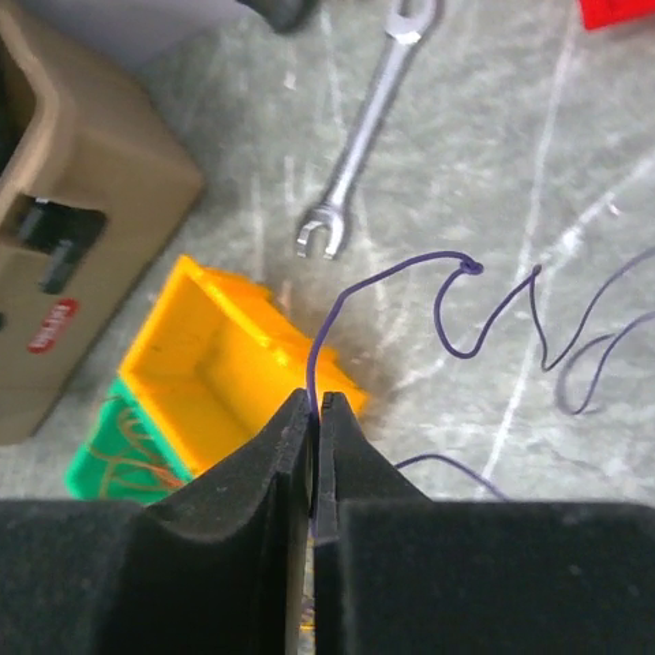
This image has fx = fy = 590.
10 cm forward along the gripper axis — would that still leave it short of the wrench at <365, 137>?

Yes

